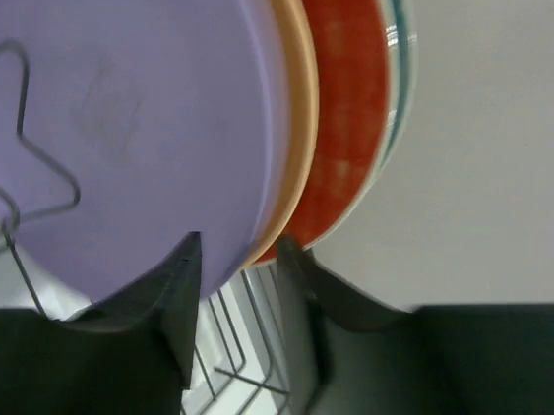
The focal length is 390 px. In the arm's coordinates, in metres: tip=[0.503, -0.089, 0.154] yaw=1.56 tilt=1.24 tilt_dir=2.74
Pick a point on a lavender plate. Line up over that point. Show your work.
Lavender plate: at (112, 101)
Where the gripper would land: (231, 240)
Offset right in the image ≈ -0.034 m
Offset up in the image ≈ 0.058 m
Image right, in the arm's axes = (cos(yaw), sin(yaw)) = (cos(1.56), sin(1.56)) = (0.011, 1.000)
Image up, in the arm's axes = (-sin(yaw), cos(yaw)) = (-1.000, 0.011)
Move = offset right × image right + offset up × image up = -0.034 × (0.011, 1.000) + 0.058 × (-1.000, 0.011) = (-0.058, -0.033) m
New position = tip + move = (0.503, -0.089) + (-0.058, -0.033) = (0.445, -0.122) m
Length of the move = √((-0.058)² + (-0.033)²) = 0.067 m
Lined up to begin with (within 0.02 m)? 0.067 ≥ 0.02, so no
